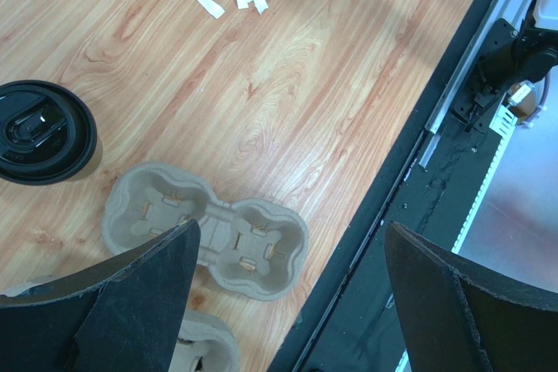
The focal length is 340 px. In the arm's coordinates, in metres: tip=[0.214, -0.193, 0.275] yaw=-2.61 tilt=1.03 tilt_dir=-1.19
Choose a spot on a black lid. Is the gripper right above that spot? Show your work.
Black lid: pixel (32, 131)
Where the gripper would land: (236, 233)
Gap right in the image: about -0.177 m
Gap up in the image: about 0.078 m
Image right, in the arm's axes = (cos(yaw), sin(yaw)) = (cos(-2.61), sin(-2.61)) = (-0.862, -0.507)
Image up, in the arm's axes = (-sin(yaw), cos(yaw)) = (0.507, -0.862)
Move = gap right * image right + gap up * image up = -0.177 * (-0.862, -0.507) + 0.078 * (0.507, -0.862) = (0.192, 0.023) m
New position = tip + move = (0.214, -0.193) + (0.192, 0.023) = (0.406, -0.170) m
Distance to move = sqrt(0.192^2 + 0.023^2) = 0.193 m
Lined up (within 0.02 m)? 0.193 >= 0.02, so no
